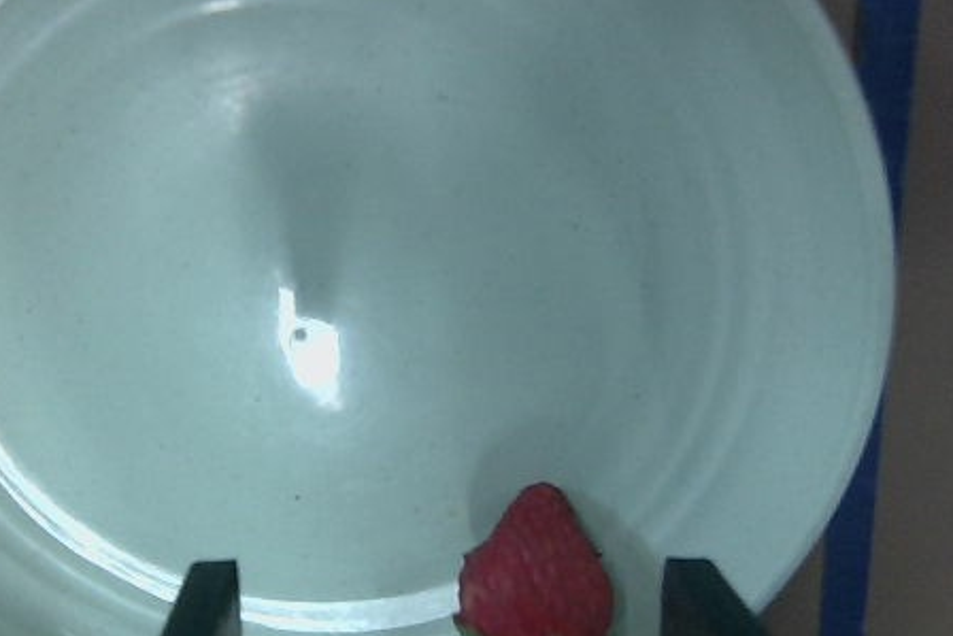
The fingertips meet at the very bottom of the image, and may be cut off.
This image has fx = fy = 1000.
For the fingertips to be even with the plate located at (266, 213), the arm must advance 2.7 cm.
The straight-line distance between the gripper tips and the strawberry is 3.4 cm.
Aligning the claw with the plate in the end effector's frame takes 3.2 cm left and 6.0 cm up.
